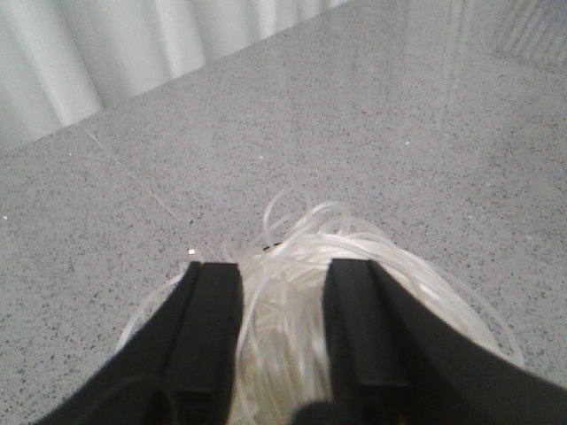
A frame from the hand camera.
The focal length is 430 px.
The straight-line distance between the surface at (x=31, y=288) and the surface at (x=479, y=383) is 29.6 centimetres.
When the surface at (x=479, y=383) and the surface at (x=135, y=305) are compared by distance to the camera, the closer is the surface at (x=479, y=383).
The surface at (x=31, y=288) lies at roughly 28.6 centimetres from the camera.
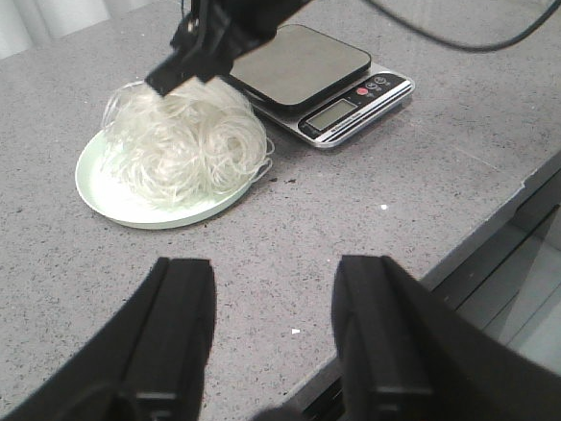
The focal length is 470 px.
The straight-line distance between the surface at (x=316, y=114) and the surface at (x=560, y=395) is 42.0 centimetres.
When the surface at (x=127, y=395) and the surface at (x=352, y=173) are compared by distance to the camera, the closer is the surface at (x=127, y=395).
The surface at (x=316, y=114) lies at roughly 46.8 centimetres from the camera.
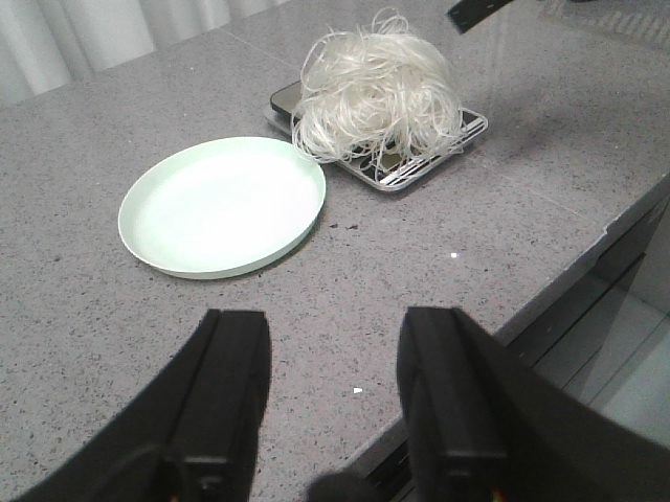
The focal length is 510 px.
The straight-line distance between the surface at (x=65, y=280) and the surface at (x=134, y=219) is 7.4 centimetres.
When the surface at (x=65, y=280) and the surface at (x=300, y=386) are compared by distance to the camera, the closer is the surface at (x=300, y=386).
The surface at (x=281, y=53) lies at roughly 70.9 centimetres from the camera.
